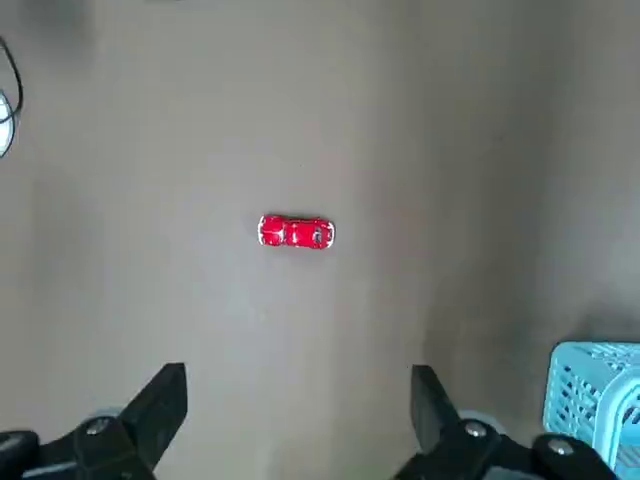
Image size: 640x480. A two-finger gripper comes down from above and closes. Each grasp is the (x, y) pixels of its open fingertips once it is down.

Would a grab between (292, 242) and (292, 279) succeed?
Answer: No

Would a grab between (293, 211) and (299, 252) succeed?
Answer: Yes

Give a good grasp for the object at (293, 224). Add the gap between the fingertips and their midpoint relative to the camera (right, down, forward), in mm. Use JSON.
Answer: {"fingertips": [[295, 250], [296, 212]], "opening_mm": 60, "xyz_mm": [-40, -21, 614]}

